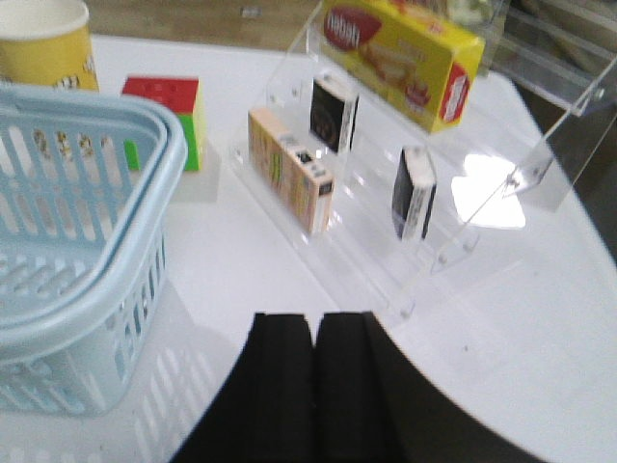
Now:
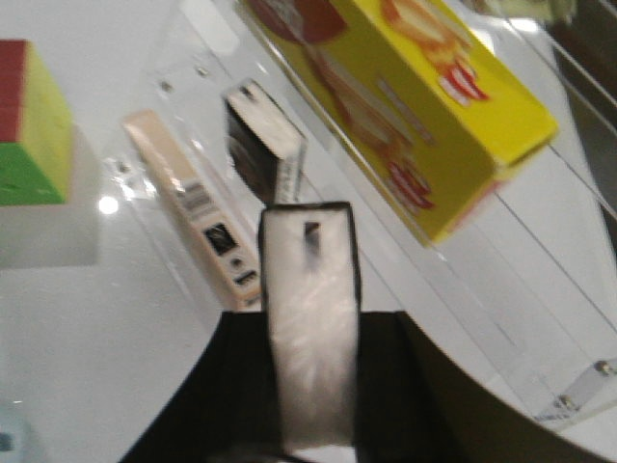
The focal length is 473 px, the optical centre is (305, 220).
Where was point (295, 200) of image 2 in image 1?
[350, 150]
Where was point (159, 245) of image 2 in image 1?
[257, 197]
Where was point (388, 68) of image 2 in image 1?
[401, 30]
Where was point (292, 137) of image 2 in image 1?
[351, 92]
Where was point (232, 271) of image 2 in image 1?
[312, 171]
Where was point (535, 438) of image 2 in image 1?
on the gripper
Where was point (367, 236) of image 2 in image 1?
hidden
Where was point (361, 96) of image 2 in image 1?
[389, 56]
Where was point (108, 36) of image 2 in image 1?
[227, 98]
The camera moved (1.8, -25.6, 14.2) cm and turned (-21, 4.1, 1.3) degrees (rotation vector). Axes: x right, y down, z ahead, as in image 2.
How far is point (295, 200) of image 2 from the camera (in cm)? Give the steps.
In image 1: (350, 150)
Lens distortion: small
Corrected for the turn = (350, 150) rotated by (21, -4.1, -1.3) degrees = (315, -47)
Parallax in y = -47 - 200 = -247 px
Pixels from centre = -47 - 220 = -267 px
Depth = (focal length · move down - pixels from centre · move ahead) / parallax = (473 · (-25.6) - (-267) · 14.2) / (-247) = (-12108.8 - (-3791.4)) / (-247) = -8317.4 / (-247) = 33.7 cm
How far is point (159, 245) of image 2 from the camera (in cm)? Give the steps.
In image 1: (257, 197)
Lens distortion: small
Corrected for the turn = (257, 197) rotated by (21, -4.1, -1.3) degrees = (213, 12)
Parallax in y = 12 - 245 = -233 px
Pixels from centre = 12 - 220 = -208 px
Depth = (focal length · move down - pixels from centre · move ahead) / parallax = (473 · (-25.6) - (-208) · 14.2) / (-233) = (-12108.8 - (-2953.6)) / (-233) = -9155.2 / (-233) = 39.3 cm
